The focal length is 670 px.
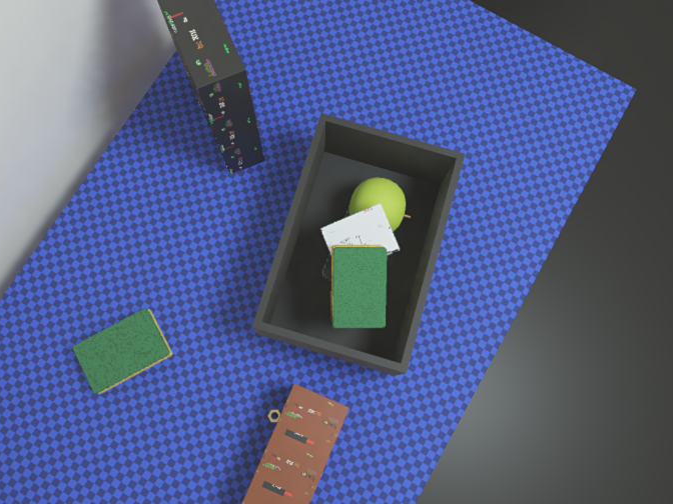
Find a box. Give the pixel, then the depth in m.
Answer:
(216, 78), 0.718 m

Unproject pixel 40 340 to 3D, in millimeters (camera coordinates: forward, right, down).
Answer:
(940, -418, 125)

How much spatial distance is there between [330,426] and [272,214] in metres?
0.321

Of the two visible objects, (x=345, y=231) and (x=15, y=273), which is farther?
(x=15, y=273)

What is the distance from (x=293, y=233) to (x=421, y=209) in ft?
0.673

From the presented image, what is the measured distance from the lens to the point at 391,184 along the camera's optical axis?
919 mm

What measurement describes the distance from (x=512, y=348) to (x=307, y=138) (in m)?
0.929

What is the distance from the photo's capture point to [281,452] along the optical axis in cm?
85.0

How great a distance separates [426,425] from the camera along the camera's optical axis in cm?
93.4

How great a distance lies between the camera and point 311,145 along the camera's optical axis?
88.7cm

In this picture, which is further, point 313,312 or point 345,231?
point 313,312

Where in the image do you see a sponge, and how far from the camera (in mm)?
(359, 286), 840 mm

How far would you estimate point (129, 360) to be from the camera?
0.915 meters

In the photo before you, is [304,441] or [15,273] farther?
[15,273]

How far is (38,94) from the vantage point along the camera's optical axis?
847 millimetres

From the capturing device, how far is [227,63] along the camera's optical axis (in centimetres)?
72.2

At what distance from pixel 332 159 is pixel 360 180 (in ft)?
0.171

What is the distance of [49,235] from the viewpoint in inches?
38.27

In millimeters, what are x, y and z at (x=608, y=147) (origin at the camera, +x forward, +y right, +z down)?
(1811, 731, -281)
